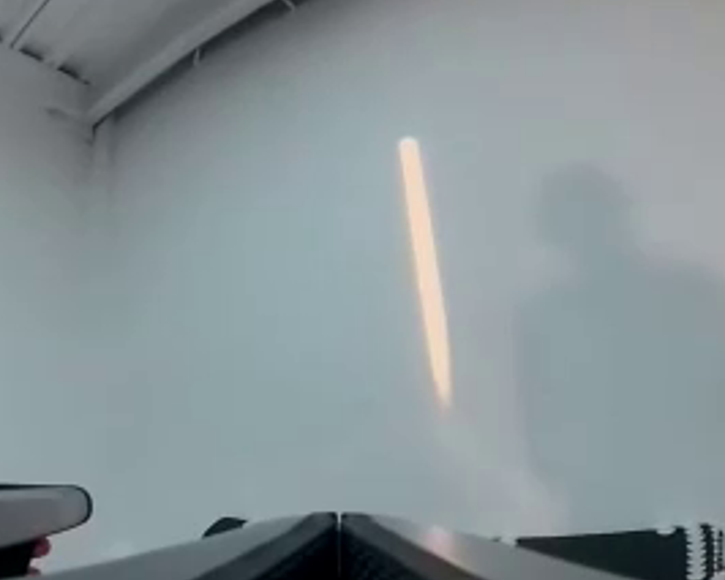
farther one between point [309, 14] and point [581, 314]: point [309, 14]
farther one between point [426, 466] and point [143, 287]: point [143, 287]
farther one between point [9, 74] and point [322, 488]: point [9, 74]
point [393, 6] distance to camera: 4.4 ft
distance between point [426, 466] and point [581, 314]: 1.9 ft
